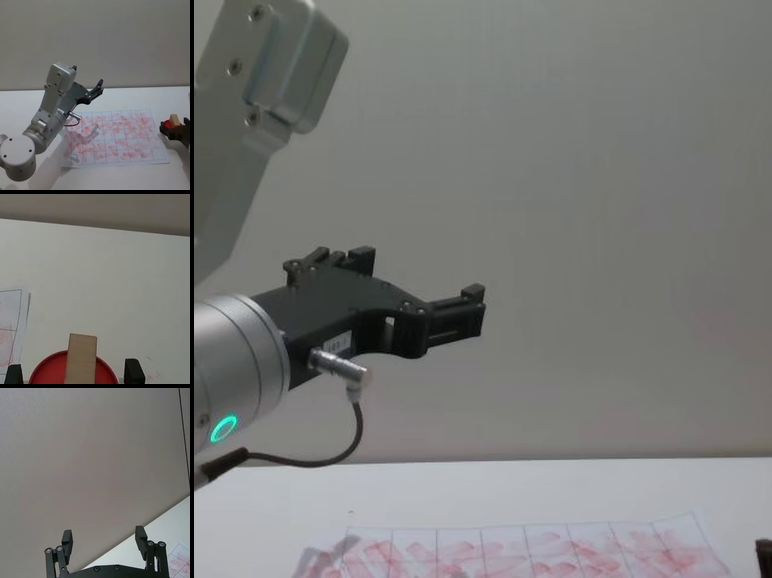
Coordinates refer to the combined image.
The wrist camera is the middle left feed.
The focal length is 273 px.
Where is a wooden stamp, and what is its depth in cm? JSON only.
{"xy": [80, 374], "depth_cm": 17.0}
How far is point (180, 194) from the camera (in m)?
0.274
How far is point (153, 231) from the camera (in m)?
0.311
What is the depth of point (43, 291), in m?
0.252
